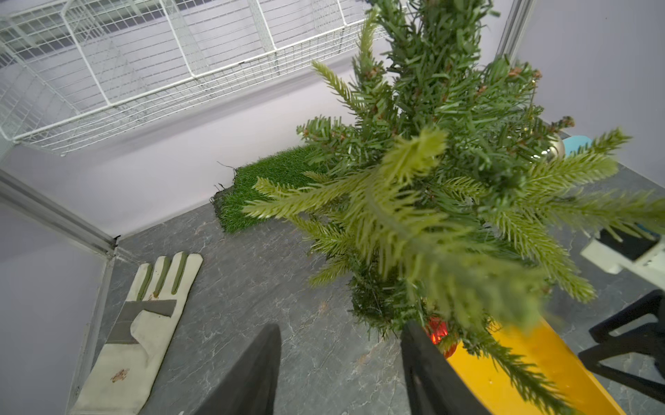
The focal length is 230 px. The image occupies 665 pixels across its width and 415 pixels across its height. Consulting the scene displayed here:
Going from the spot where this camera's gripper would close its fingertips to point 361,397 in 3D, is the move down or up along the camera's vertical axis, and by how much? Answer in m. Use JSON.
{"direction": "down", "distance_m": 0.209}

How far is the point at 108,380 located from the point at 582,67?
1.124 metres

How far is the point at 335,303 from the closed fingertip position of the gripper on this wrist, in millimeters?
339

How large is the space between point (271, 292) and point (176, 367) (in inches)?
7.27

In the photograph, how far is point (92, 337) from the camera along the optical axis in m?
0.454

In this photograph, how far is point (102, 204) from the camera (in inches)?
21.47

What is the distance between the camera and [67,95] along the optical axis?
0.394m

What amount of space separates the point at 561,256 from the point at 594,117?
2.072 feet

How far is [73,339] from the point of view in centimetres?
46.3

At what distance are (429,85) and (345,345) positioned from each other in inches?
14.47

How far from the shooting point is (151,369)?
391 mm

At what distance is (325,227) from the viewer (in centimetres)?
22.5

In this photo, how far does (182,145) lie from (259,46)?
26.7 centimetres

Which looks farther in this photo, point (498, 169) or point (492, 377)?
point (492, 377)

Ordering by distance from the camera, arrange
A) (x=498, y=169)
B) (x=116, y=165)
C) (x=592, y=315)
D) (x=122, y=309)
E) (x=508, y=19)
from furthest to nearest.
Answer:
(x=508, y=19)
(x=116, y=165)
(x=122, y=309)
(x=592, y=315)
(x=498, y=169)

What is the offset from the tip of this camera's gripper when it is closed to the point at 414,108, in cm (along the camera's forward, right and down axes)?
(5.8, 5.2, -11.0)

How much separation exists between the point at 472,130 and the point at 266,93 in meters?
0.482

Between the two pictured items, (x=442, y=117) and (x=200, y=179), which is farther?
(x=200, y=179)

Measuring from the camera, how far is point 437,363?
70 millimetres

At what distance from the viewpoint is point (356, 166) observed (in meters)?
0.186

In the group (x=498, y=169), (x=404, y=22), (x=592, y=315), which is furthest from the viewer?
(x=592, y=315)

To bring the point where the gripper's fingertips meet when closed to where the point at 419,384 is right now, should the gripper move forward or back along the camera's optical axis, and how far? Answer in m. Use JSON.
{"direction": "back", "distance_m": 0.018}

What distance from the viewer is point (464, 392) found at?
61 mm

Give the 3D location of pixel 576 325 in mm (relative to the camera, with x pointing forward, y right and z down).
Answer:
(346, 358, 168)

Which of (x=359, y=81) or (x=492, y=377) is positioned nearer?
(x=359, y=81)

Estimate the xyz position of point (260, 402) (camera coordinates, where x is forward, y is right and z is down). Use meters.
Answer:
(0.077, -0.025, 0.061)

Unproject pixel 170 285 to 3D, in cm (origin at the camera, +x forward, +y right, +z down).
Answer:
(47.5, -33.6, 15.4)
